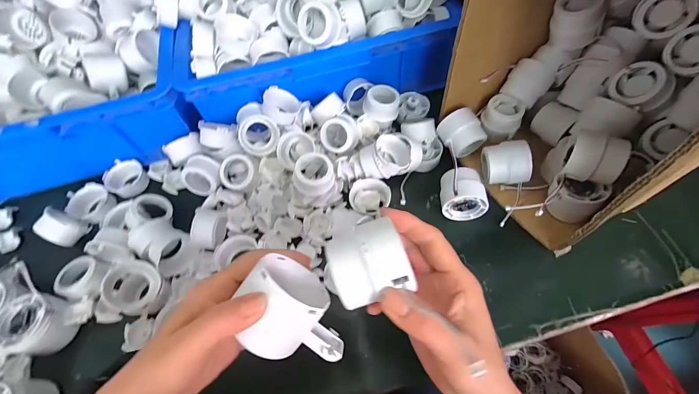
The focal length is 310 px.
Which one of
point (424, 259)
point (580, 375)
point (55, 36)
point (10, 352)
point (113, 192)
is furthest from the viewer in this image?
point (580, 375)

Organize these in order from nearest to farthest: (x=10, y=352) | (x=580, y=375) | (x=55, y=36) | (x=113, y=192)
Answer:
1. (x=10, y=352)
2. (x=113, y=192)
3. (x=55, y=36)
4. (x=580, y=375)

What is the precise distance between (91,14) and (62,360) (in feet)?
1.783

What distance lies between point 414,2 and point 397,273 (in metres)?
0.416

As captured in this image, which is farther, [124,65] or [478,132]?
[124,65]

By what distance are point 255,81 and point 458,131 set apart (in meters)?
0.287

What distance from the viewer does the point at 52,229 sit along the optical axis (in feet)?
1.320

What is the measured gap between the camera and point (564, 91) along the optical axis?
0.410m

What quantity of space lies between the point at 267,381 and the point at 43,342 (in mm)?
289

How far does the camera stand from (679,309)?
2.199ft

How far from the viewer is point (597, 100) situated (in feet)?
1.206

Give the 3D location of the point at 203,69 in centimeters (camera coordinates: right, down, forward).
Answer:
(-19.9, -17.3, 41.5)

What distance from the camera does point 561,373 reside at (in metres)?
0.869

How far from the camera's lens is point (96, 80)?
18.10 inches

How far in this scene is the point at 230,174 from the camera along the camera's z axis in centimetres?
44.5

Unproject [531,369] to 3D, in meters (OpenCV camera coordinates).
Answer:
(0.499, 0.473, 0.838)

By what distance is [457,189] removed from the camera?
1.204 feet

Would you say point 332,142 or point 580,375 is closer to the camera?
point 332,142

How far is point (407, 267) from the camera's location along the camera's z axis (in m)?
0.188

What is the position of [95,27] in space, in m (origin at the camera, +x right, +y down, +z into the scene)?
(-0.443, -0.295, 0.534)

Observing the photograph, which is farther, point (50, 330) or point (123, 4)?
point (123, 4)

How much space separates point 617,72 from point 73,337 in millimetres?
713

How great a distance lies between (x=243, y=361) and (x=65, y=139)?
40.6 centimetres
